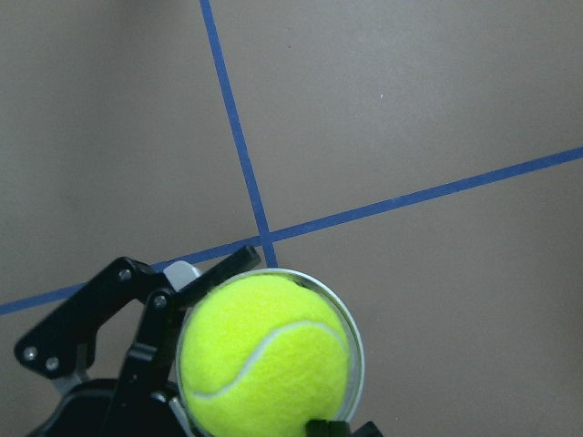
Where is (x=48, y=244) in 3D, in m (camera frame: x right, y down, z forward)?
(-0.241, 0.027, 0.417)

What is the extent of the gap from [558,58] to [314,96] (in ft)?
0.77

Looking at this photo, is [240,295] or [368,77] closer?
[240,295]

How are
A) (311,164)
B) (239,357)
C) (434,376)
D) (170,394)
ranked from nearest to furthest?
(239,357) < (170,394) < (434,376) < (311,164)

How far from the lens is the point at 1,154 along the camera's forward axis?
17.38 inches

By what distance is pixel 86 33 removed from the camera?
459 millimetres

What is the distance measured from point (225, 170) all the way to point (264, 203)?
52mm

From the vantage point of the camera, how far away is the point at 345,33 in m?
0.43

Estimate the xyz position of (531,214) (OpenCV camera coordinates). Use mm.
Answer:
(215, -2, 376)

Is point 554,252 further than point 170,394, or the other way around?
point 554,252

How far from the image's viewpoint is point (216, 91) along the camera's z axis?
1.412ft

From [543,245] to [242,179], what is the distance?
0.28 m

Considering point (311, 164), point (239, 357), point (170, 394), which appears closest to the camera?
point (239, 357)

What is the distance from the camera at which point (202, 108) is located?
42.8 centimetres

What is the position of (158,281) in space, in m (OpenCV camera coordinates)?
(-0.057, 0.028, 0.179)

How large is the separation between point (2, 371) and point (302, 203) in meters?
0.33

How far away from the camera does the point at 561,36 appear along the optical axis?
40.4cm

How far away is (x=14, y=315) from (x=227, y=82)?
12.25 inches

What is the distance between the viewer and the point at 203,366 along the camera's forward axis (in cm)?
15.8

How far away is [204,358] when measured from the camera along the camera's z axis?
159mm

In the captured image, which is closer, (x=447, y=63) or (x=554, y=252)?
(x=554, y=252)

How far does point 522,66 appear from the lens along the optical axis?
403mm

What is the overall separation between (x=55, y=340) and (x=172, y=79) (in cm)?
33.1
